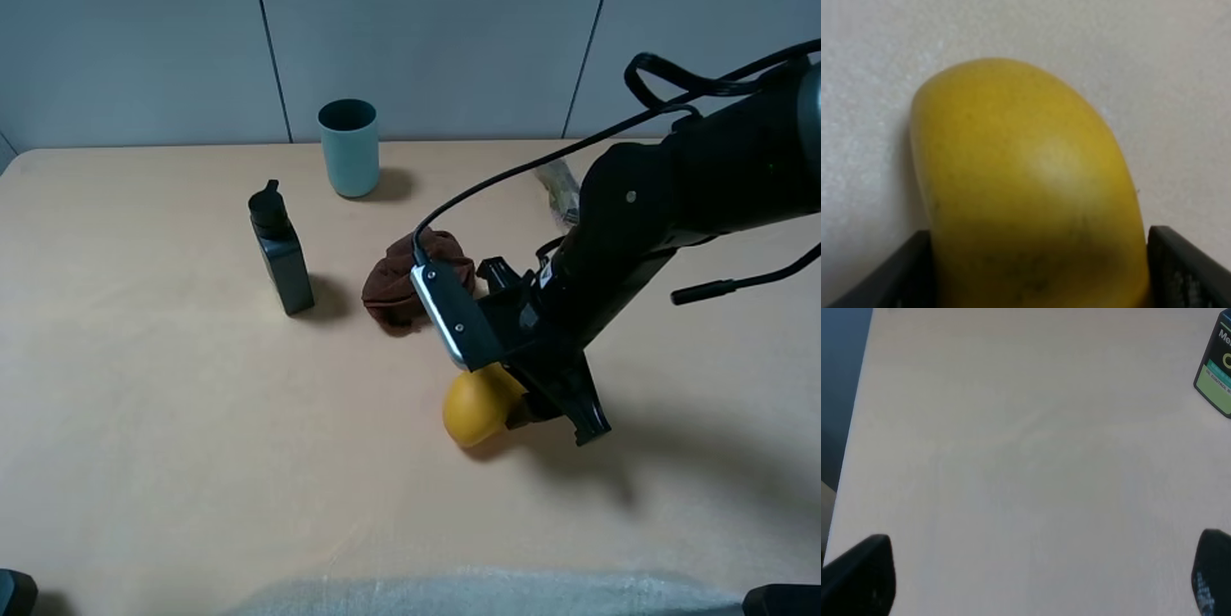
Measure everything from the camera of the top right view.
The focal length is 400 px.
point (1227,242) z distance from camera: 16 cm.
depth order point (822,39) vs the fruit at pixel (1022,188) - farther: Point (822,39).
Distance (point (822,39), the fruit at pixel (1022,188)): 9 cm.
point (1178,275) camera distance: 11 cm.
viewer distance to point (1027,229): 9 cm.
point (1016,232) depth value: 9 cm.
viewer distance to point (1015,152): 9 cm.
